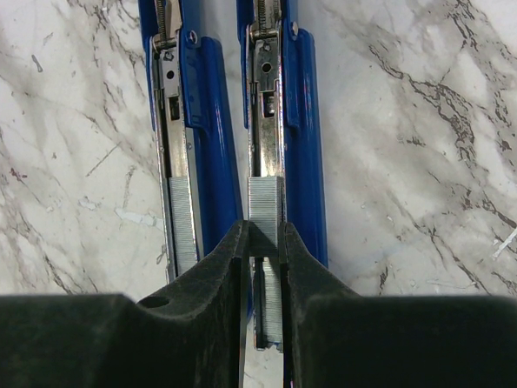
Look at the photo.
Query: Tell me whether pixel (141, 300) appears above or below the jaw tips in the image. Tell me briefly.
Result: Pixel (141, 300) appears below the jaw tips in the image.
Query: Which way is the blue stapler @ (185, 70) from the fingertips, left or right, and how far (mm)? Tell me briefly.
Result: It comes to 38 millimeters left.
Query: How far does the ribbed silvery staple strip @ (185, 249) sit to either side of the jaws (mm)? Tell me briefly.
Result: Probably 39 millimeters left.
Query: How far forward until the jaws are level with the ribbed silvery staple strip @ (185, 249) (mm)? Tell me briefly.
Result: 6 millimeters along the approach axis.
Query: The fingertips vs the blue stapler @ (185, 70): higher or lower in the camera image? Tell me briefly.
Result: In the camera image, the fingertips appear lower than the blue stapler @ (185, 70).
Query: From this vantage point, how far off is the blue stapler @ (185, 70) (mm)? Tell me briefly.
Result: I'd estimate 169 millimeters.
